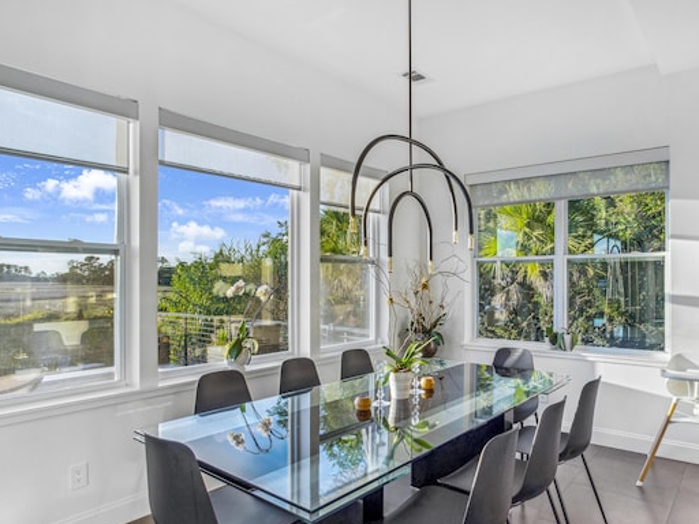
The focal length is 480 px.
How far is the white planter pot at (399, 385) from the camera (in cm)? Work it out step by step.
Endpoints: (401, 371), (401, 399)
Actual span ~ 15.8 cm
Apparent span = 399 - 371 = 28 px
Distance from the camera = focal length * actual span / apparent span = 480 * 15.8 / 28 = 270.9 cm
